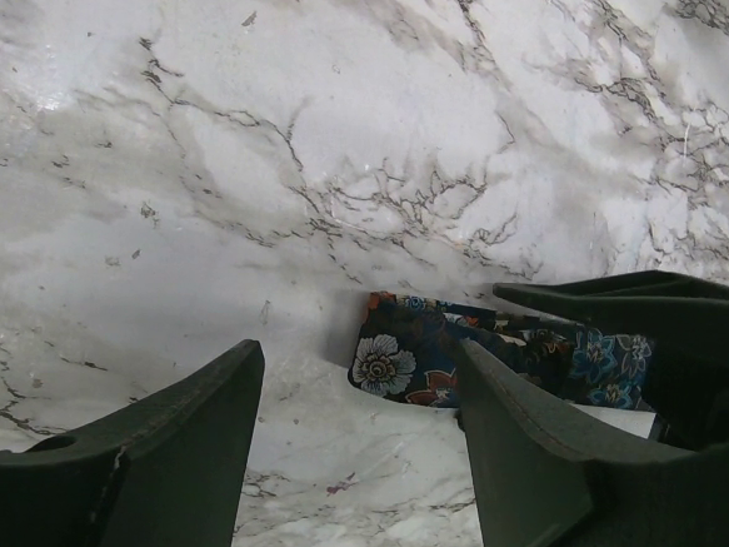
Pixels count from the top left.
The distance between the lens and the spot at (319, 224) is 19.5 cm.
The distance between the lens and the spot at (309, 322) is 19.8 cm.
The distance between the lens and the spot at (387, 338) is 19.0 cm.
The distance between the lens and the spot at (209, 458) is 10.2 cm.
